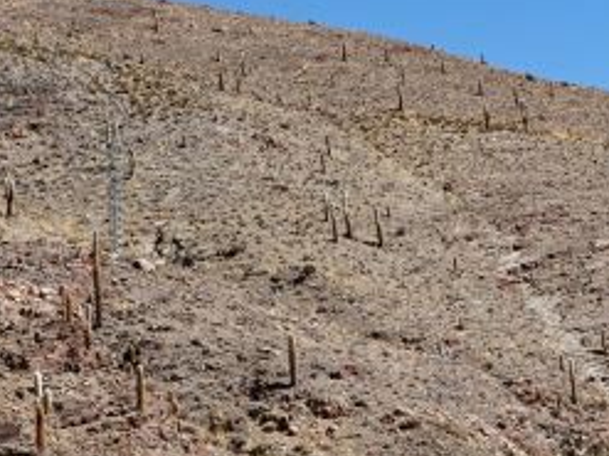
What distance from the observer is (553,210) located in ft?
246

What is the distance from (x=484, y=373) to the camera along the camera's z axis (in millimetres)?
56760

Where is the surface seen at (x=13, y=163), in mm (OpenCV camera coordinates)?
(-14790, -3314, 76777)

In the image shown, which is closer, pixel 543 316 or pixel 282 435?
pixel 282 435

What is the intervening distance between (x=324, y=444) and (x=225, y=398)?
3674 mm

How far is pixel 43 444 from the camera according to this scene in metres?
45.5

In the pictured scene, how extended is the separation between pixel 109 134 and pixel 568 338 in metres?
27.6

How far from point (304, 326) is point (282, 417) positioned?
23.9 feet

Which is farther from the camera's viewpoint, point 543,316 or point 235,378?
point 543,316

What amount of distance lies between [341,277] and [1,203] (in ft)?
55.5

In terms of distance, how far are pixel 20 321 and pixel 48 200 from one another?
854 inches

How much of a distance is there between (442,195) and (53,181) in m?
19.7

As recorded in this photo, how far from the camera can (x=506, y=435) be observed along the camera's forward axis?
53.4 meters

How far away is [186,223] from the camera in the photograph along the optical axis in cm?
6879

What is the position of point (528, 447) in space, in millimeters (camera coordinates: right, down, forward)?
(7921, 7677, 53568)

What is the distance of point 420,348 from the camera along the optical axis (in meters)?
58.2

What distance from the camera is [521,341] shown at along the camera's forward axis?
2384 inches

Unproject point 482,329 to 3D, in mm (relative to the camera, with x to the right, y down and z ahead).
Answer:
(7218, 4055, 61342)

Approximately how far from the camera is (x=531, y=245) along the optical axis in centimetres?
7128

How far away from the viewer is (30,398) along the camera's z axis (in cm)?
4755
